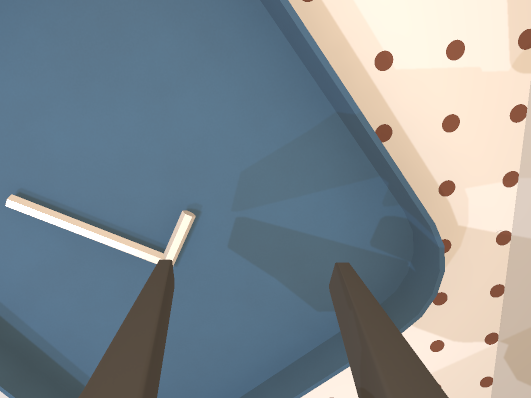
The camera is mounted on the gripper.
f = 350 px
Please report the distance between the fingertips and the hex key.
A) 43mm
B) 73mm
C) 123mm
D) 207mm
B
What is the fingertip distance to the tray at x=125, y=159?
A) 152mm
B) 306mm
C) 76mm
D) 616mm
C
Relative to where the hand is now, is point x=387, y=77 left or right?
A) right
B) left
A
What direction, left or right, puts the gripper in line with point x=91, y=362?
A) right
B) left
B
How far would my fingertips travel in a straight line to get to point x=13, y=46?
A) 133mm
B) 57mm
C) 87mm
A
